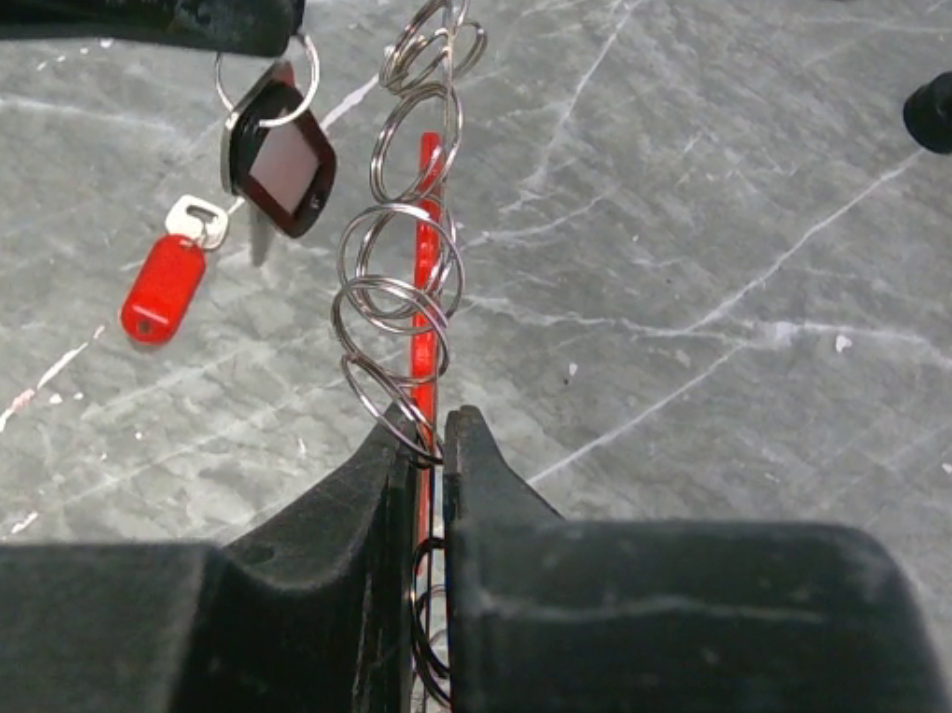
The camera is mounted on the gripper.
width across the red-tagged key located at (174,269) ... 1 in.
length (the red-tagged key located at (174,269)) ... 2 in.
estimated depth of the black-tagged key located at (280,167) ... 5 in.
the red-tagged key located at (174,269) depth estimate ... 12 in.
